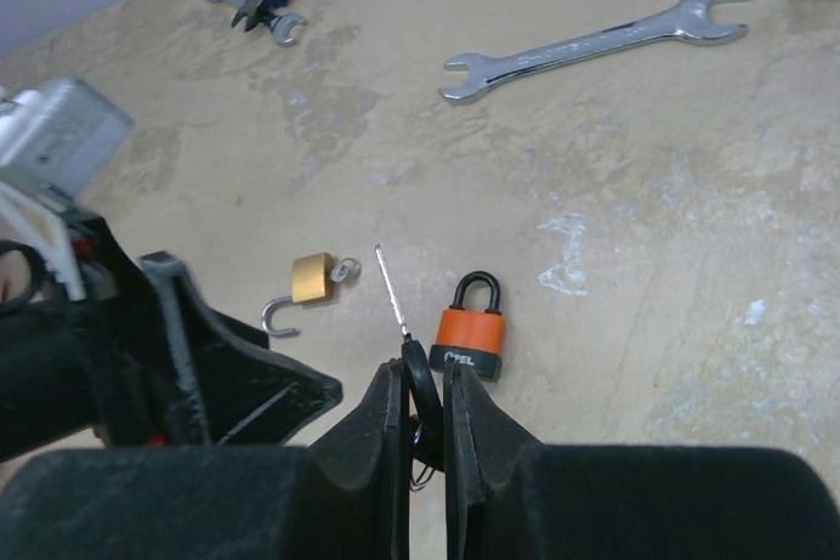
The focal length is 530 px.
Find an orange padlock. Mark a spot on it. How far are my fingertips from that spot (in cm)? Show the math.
Where the fingertips would meet: pixel (430, 369), depth ≈ 14.8 cm
Orange padlock: pixel (467, 341), depth ≈ 34.0 cm
Forward = object depth − fingertip depth = 34.0 − 14.8 = 19.2 cm
Right of the fingertips ≈ 2.2 cm
Down from the fingertips ≈ 1.6 cm
Total distance = √(forward² + right² + down²) = √(19.2² + 2.2² + 1.6²) = 19.4 cm
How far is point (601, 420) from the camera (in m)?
0.319
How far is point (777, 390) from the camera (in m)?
0.291
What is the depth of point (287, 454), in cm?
4.0
